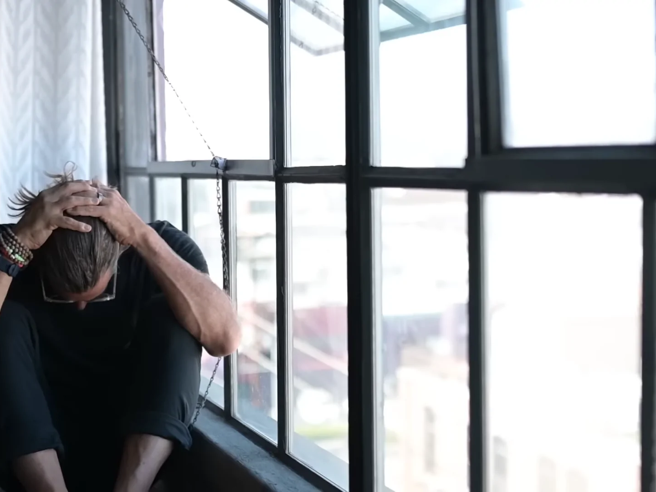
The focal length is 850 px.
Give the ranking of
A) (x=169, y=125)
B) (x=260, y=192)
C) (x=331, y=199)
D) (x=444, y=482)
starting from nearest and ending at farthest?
1. (x=444, y=482)
2. (x=331, y=199)
3. (x=260, y=192)
4. (x=169, y=125)

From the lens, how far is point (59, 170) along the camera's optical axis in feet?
8.04

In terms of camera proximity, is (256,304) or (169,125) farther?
(169,125)

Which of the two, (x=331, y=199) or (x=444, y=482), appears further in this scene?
(x=331, y=199)

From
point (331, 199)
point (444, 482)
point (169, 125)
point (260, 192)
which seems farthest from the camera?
point (169, 125)

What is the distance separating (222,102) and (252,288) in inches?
19.1

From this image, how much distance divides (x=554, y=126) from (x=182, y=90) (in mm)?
1501

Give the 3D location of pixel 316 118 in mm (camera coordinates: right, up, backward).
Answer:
(-22, 255, -1688)

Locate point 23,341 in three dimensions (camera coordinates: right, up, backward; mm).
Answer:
(-602, -190, -1654)

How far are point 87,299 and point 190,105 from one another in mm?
761

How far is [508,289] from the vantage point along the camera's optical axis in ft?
3.86

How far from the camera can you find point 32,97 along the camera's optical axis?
2370 mm

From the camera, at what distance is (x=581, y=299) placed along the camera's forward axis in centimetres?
106

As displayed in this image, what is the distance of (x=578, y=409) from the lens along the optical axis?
1.08m

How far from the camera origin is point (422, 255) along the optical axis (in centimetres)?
137

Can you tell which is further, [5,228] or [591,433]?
[5,228]

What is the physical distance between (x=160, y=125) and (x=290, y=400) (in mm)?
1133

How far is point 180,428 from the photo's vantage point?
160cm

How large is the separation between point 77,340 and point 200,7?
0.99 meters

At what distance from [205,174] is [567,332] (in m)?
1.27

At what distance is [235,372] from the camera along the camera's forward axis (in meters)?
2.13

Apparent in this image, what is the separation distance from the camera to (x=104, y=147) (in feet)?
8.52

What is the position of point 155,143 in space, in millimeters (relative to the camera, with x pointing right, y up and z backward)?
(-539, 320, -2627)
